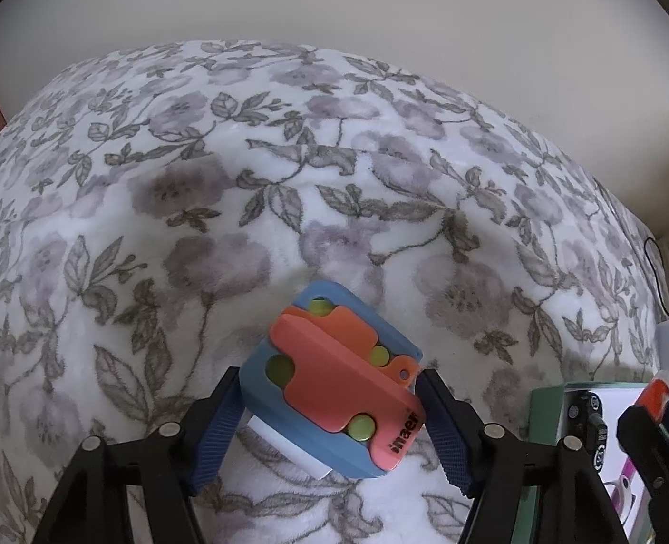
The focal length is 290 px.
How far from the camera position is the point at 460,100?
0.288 metres

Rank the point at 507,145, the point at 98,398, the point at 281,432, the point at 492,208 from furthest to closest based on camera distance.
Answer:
the point at 507,145
the point at 492,208
the point at 98,398
the point at 281,432

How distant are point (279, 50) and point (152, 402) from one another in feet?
1.281

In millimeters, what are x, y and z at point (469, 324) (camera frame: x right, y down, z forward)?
(85, 32, 169)

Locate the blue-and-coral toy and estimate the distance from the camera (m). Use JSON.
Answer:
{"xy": [333, 381], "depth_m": 0.099}

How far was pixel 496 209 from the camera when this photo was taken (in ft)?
0.693

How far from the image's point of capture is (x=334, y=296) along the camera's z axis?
14.6cm

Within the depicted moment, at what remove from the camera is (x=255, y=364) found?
0.324ft

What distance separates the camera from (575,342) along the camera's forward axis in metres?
0.175

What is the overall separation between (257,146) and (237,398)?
183 millimetres

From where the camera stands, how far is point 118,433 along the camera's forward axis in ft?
0.366

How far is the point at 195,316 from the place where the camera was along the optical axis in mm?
149

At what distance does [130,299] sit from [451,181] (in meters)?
0.239

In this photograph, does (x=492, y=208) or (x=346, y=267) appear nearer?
(x=346, y=267)

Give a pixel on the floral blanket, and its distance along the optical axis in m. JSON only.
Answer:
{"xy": [180, 253], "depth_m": 0.162}

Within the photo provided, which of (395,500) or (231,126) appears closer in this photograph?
(395,500)

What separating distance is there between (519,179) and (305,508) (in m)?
0.319

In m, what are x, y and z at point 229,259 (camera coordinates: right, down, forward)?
(-0.062, -0.008, 0.165)

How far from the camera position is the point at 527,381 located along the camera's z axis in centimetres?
15.7
